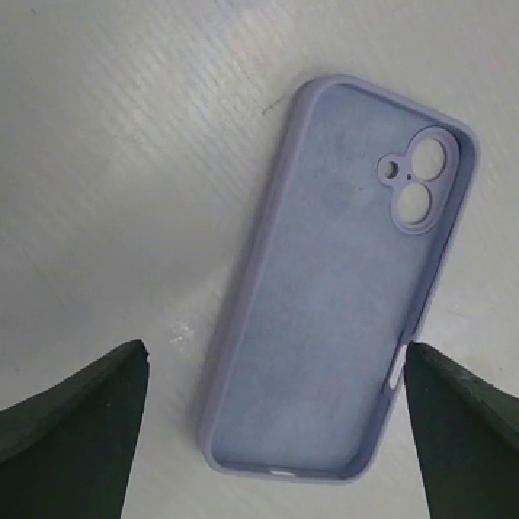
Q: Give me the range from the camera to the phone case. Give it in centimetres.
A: 21.8 centimetres.
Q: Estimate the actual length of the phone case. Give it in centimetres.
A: 15.3 centimetres.
